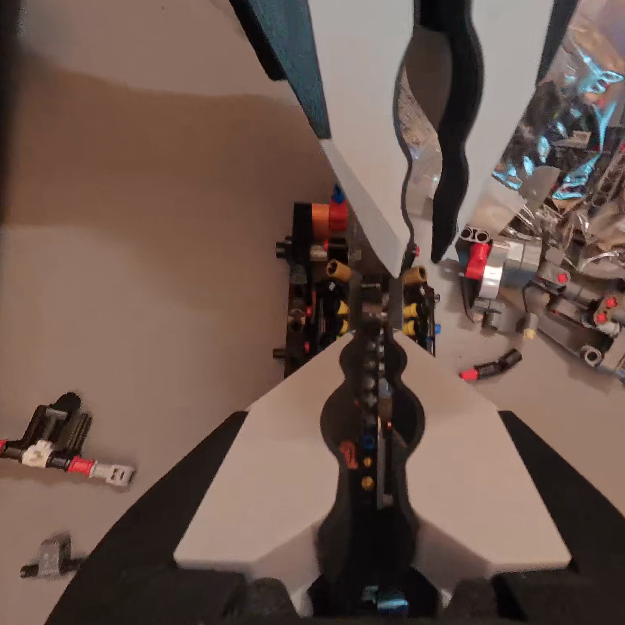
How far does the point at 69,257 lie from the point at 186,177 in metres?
0.07

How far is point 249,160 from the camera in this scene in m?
0.24

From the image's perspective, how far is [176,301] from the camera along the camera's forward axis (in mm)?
215

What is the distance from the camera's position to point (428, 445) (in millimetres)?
79

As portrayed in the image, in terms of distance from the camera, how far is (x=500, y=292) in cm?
20.2

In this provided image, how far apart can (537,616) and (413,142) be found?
0.711 feet

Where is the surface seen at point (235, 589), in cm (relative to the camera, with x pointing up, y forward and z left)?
(-4.1, 5.7, 1.1)

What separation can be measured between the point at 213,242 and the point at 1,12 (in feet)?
0.56

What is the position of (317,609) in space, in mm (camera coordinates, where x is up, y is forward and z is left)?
(-130, 160, -2)

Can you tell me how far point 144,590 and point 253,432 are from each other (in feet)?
0.12

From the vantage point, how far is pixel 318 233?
0.20m

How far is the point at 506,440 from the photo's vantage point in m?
0.08

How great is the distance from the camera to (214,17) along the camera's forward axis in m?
0.27

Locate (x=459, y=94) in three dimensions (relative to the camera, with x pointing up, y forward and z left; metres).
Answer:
(0.065, 0.128, -0.046)

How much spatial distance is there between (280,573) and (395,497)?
0.09 m

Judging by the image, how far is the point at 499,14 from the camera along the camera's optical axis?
0.358 ft

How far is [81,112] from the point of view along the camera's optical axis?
0.826 feet
